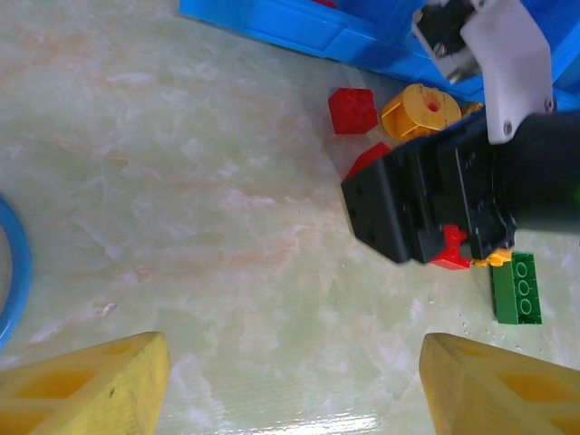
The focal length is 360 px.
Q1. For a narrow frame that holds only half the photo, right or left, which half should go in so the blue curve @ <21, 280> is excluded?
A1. Right.

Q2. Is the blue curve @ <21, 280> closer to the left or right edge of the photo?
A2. Left.

